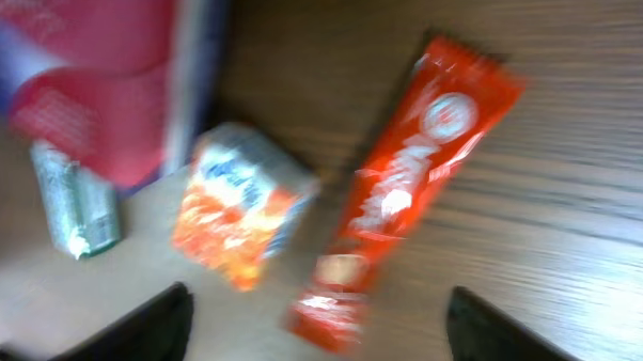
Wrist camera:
From the lens, pixel (x=501, y=17) is about 11.3 cm away.
The scene depth at pixel (x=88, y=166) is 14.0 cm.
Looking at pixel (x=263, y=329) and pixel (x=283, y=270), the camera sits closer to pixel (x=283, y=270).
In the real scene, pixel (x=283, y=270) and pixel (x=357, y=171) are separated by 8.1 cm, point to point.
Depth comparison of pixel (x=357, y=171) and pixel (x=408, y=157): the farther is pixel (x=357, y=171).
In this image, the depth of pixel (x=215, y=289) is roughly 23.5 cm.
